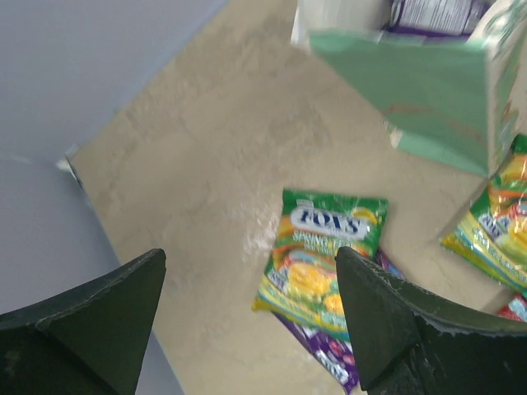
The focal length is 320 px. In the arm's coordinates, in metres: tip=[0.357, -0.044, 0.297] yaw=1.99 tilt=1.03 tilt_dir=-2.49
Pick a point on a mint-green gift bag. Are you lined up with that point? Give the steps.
Mint-green gift bag: pixel (449, 96)
Going straight down, the gripper lands at: (335, 251)
Gap right in the picture: about 0.106 m
Gap up in the picture: about 0.105 m
Picture right, in the arm's axes = (cos(yaw), sin(yaw)) = (cos(1.99), sin(1.99)) = (-0.407, 0.913)
Picture up, in the arm's axes = (-sin(yaw), cos(yaw)) = (-0.913, -0.407)
Move = gap right * picture right + gap up * picture up = 0.106 * (-0.407, 0.913) + 0.105 * (-0.913, -0.407) = (-0.139, 0.054) m
New position = tip + move = (0.357, -0.044) + (-0.139, 0.054) = (0.218, 0.010) m
Length of the move = sqrt((-0.139)^2 + 0.054^2) = 0.149 m
Lined up (within 0.02 m)? 0.149 >= 0.02, so no
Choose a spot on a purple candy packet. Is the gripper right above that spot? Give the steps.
Purple candy packet: pixel (426, 18)
Going straight down, the gripper lands at: (335, 251)
Gap right in the picture: about 0.113 m
Gap up in the picture: about 0.238 m
Picture right, in the arm's axes = (cos(yaw), sin(yaw)) = (cos(1.99), sin(1.99)) = (-0.407, 0.913)
Picture up, in the arm's axes = (-sin(yaw), cos(yaw)) = (-0.913, -0.407)
Move = gap right * picture right + gap up * picture up = 0.113 * (-0.407, 0.913) + 0.238 * (-0.913, -0.407) = (-0.263, 0.006) m
New position = tip + move = (0.357, -0.044) + (-0.263, 0.006) = (0.094, -0.038) m
Length of the move = sqrt((-0.263)^2 + 0.006^2) = 0.263 m
Lined up (within 0.02 m)? 0.263 >= 0.02, so no
